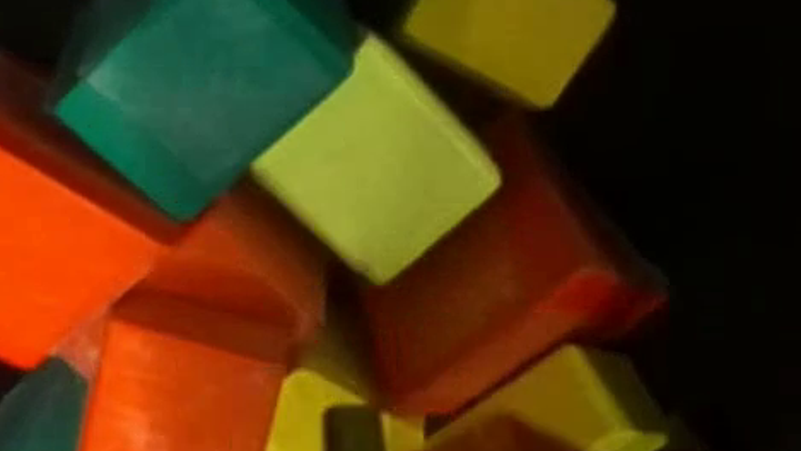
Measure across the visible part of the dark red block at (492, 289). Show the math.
Actual size: about 4.5 cm
Opposite edges: (377, 389), (585, 209)
Apparent size = sqrt((585 - 377)^2 + (389 - 209)^2) = 275 px
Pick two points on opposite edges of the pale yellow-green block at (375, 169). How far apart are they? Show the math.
Actual size: about 2.9 cm
Opposite edges: (313, 232), (441, 104)
Apparent size = sqrt((441 - 313)^2 + (232 - 104)^2) = 181 px
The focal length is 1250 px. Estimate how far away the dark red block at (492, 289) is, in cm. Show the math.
Depth = focal length * actual size / apparent size = 1250 * 4.5 / 275 = 20.5 cm
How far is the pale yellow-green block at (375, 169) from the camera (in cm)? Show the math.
Depth = focal length * actual size / apparent size = 1250 * 2.9 / 181 = 20.0 cm
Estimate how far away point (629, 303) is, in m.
0.208
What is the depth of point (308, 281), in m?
0.209
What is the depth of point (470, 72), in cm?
20.3
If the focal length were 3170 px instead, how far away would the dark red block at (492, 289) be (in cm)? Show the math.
Depth = focal length * actual size / apparent size = 3170 * 4.5 / 275 = 51.9 cm
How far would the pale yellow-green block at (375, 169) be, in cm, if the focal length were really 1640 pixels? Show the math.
Depth = focal length * actual size / apparent size = 1640 * 2.9 / 181 = 26.3 cm
